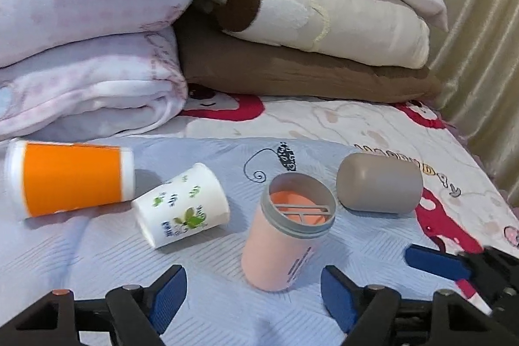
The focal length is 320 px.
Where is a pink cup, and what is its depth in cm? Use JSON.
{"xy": [295, 213], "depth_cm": 24.9}
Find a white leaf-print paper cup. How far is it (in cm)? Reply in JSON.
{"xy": [187, 205], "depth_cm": 29.6}
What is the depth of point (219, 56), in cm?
51.4
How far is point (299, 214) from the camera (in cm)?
24.8
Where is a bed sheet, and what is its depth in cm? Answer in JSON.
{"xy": [463, 213], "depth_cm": 52.1}
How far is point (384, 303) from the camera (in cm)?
8.6
